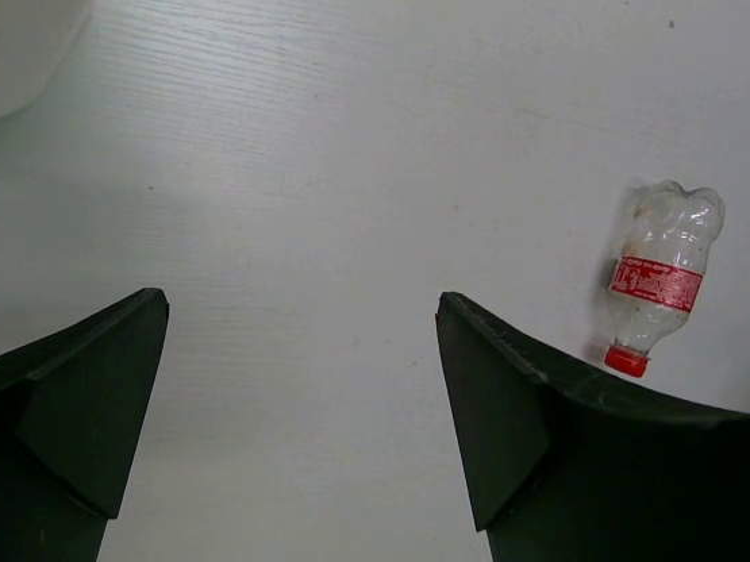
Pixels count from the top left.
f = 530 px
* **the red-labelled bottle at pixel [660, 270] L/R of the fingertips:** Right
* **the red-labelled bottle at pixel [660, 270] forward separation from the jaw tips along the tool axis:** 16.2 centimeters
